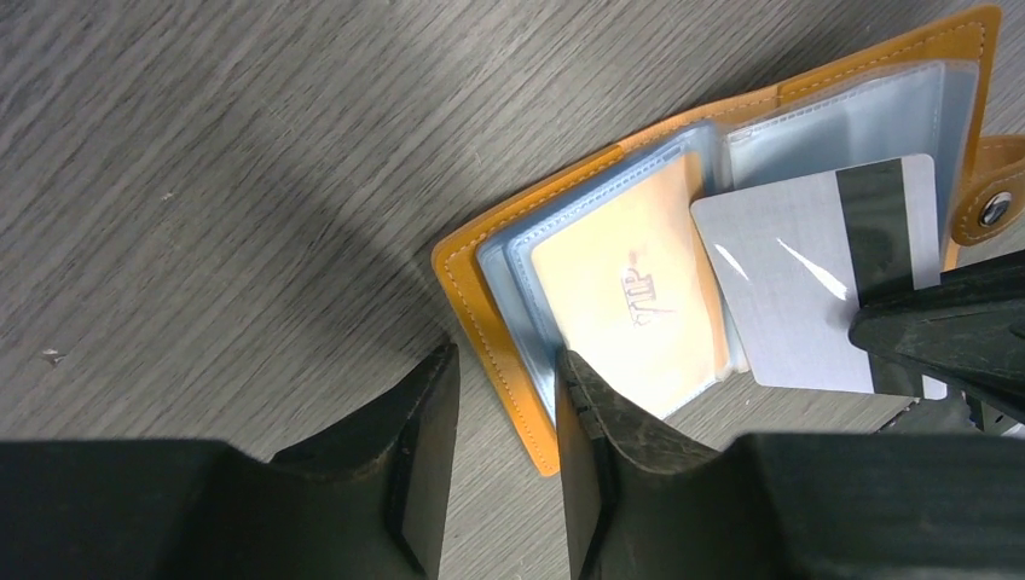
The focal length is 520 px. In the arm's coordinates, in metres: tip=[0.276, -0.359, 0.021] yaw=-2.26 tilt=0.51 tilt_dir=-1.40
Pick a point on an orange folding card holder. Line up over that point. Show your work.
Orange folding card holder: pixel (959, 39)
Going straight down, the gripper lands at: (501, 355)
Gap right in the picture ≈ 0.115 m
Gap up in the picture ≈ 0.082 m
Picture right, in the arm's axes = (cos(yaw), sin(yaw)) = (cos(-2.26), sin(-2.26)) = (-0.636, -0.772)
Picture up, in the arm's axes = (-sin(yaw), cos(yaw)) = (0.772, -0.636)
Move = gap right · picture right + gap up · picture up = 0.115 · (-0.636, -0.772) + 0.082 · (0.772, -0.636) = (-0.010, -0.141) m
New position = tip + move = (0.276, -0.359) + (-0.010, -0.141) = (0.266, -0.500) m
Distance to move = √((-0.010)² + (-0.141)²) = 0.141 m
Already lined up (within 0.02 m)? 0.141 ≥ 0.02, so no
